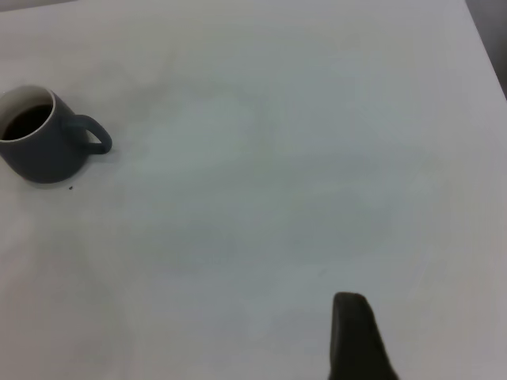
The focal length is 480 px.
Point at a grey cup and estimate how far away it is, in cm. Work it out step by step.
Pixel: (44, 151)
Edges: (20, 175), (67, 106)
Apparent size = sqrt((67 - 20)^2 + (175 - 106)^2) = 83 px
True size: about 9.5 cm
Distance from the camera = focal length * true size / apparent size = 480 * 9.5 / 83 = 54.9 cm
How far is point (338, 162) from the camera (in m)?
0.554
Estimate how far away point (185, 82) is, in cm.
63.4
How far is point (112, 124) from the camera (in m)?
0.609
